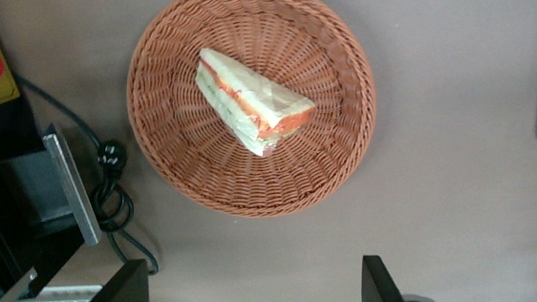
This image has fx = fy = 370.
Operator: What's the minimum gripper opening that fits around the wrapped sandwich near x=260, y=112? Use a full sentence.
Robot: Side to side, the width of the wrapped sandwich near x=260, y=112 is about 3 inches.
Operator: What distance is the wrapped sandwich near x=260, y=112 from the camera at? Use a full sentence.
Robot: The wrapped sandwich near x=260, y=112 sits 16 inches from the camera.
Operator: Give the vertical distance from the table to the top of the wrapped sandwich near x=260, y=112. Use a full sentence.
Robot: Measured up from the table, the highest point of the wrapped sandwich near x=260, y=112 is at 3 inches.
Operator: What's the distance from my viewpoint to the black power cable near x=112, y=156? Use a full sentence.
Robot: The black power cable near x=112, y=156 has a depth from the camera of 18 inches.
